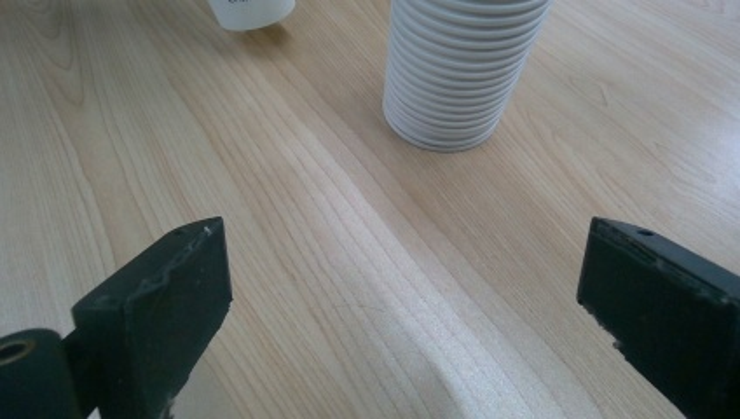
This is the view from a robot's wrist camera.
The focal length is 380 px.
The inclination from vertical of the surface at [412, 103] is 0 degrees.
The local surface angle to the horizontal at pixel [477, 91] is 90 degrees.
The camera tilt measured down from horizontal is 59 degrees.
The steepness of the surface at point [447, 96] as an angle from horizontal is 90 degrees.
